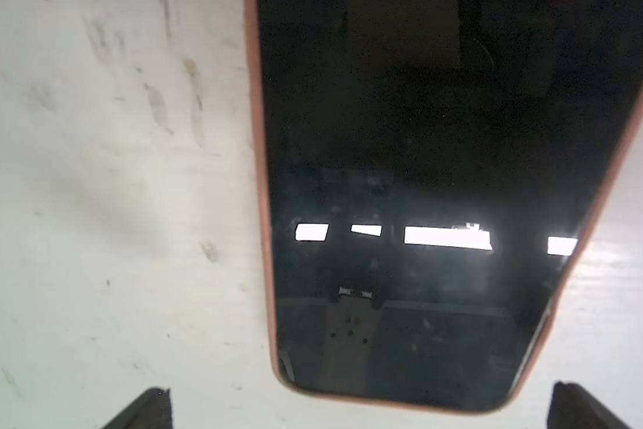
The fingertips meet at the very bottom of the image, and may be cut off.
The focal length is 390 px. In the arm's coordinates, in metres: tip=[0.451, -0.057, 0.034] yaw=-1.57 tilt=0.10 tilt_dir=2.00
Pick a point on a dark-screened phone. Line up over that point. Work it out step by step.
Dark-screened phone: at (417, 145)
Going straight down, the gripper lands at: (366, 340)
Offset right in the image: about 0.011 m
Offset up in the image: about 0.056 m
Image right, in the arm's axes = (cos(yaw), sin(yaw)) = (cos(-1.57), sin(-1.57)) = (0.001, -1.000)
Image up, in the arm's axes = (-sin(yaw), cos(yaw)) = (1.000, 0.001)
Move = offset right * image right + offset up * image up = 0.011 * (0.001, -1.000) + 0.056 * (1.000, 0.001) = (0.056, -0.011) m
Target = tip + move = (0.451, -0.057) + (0.056, -0.011) = (0.507, -0.068) m
Length of the move = sqrt(0.056^2 + (-0.011)^2) = 0.057 m
Lined up before moving (within 0.02 m)? 0.057 >= 0.02, so no
